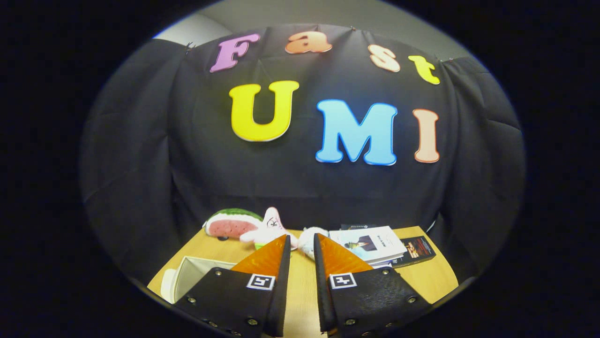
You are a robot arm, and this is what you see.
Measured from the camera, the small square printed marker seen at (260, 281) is 6.1 cm away.
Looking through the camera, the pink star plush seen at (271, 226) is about 54.2 cm away.
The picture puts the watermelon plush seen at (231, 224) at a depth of 53.6 cm.
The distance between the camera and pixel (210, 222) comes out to 53.7 cm.
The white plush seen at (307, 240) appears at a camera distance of 50.5 cm.
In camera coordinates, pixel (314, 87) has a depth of 56.7 cm.
